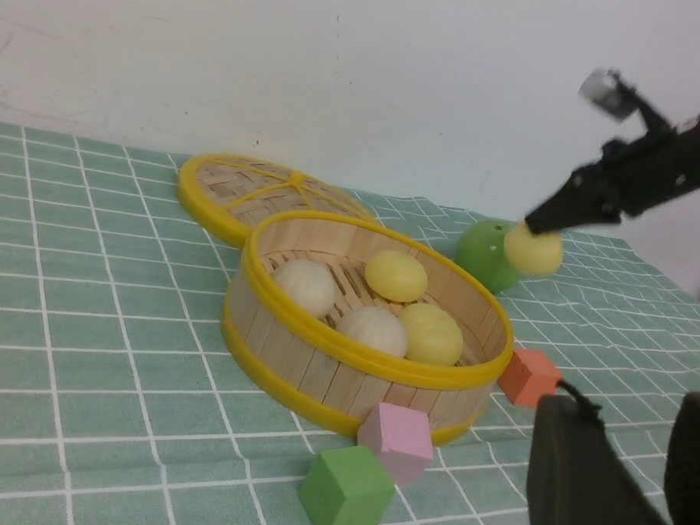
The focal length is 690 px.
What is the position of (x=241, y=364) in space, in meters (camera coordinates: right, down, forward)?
(-0.074, 0.069, 0.471)

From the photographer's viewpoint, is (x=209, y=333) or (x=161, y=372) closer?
(x=161, y=372)

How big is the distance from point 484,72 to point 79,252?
0.557 m

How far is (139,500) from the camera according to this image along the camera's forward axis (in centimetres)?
34.3

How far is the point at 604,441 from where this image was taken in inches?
3.76

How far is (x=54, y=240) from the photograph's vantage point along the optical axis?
522 mm

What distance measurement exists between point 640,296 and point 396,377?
0.672m

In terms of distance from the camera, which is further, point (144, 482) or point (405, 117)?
point (405, 117)

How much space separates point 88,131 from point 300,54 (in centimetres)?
23.6

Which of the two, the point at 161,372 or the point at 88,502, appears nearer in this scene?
the point at 88,502

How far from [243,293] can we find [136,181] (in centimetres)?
25.3

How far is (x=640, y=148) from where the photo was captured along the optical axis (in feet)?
1.812

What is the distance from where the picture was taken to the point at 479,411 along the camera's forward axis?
50.3 cm

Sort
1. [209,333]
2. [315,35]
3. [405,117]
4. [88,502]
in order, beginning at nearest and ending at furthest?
[88,502] < [209,333] < [315,35] < [405,117]

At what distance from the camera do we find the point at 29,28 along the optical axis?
646mm

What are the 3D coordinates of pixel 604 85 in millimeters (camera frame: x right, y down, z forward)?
(206, -143, 564)

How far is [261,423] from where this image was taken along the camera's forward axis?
16.88 inches

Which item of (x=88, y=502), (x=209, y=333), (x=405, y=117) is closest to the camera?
(x=88, y=502)

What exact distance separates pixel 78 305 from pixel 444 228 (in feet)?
1.704

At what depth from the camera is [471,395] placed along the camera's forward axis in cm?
47.0

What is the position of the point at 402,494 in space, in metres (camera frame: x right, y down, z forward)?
(0.032, 0.140, 0.419)

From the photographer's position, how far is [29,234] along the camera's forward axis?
0.515 m

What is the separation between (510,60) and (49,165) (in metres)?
0.556
